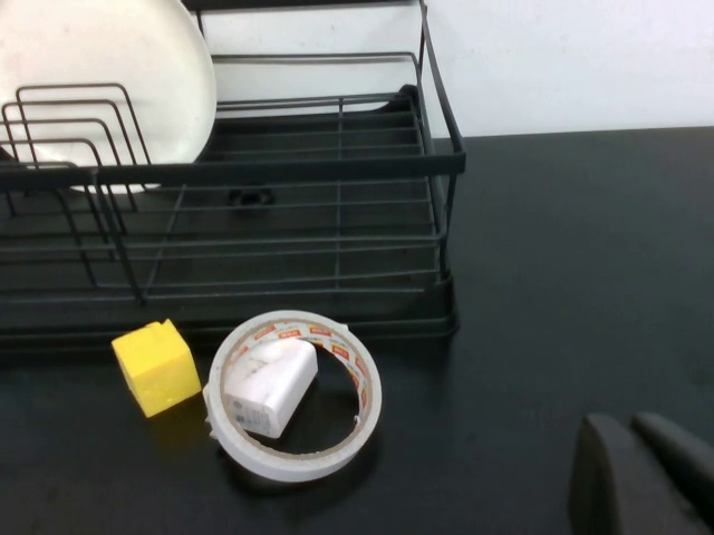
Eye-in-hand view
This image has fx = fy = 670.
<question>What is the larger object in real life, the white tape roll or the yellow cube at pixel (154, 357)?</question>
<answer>The white tape roll.</answer>
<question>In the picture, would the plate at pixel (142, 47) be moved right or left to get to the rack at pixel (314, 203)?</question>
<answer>Right.</answer>
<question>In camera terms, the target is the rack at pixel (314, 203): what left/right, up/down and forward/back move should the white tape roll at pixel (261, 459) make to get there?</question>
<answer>0.013m to the right, 0.152m up and 0.213m forward.</answer>
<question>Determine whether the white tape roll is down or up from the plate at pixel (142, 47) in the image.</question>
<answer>Down.</answer>
